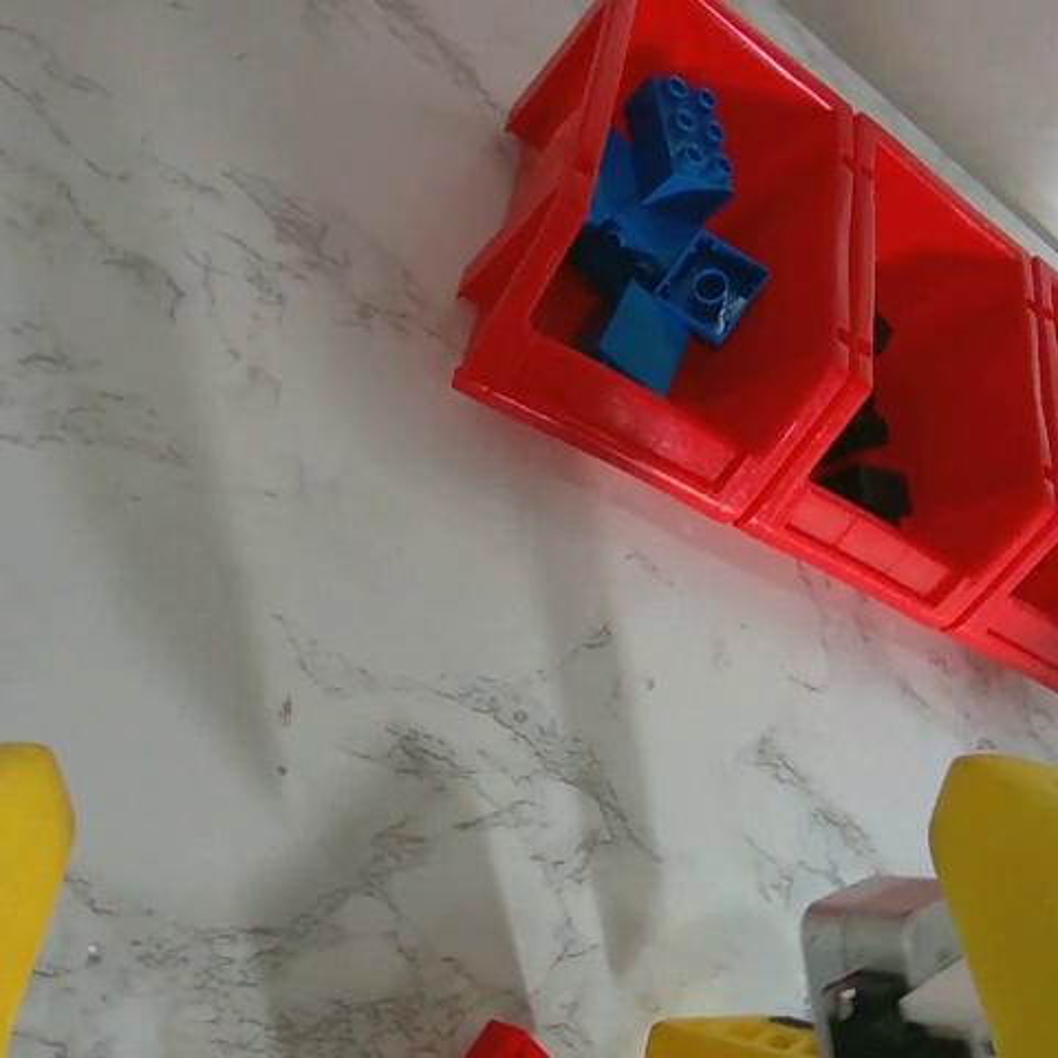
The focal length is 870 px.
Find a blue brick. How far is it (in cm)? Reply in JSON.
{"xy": [710, 285], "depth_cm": 32.9}
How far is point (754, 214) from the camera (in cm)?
36.5
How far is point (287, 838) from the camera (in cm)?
23.6
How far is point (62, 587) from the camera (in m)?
0.226
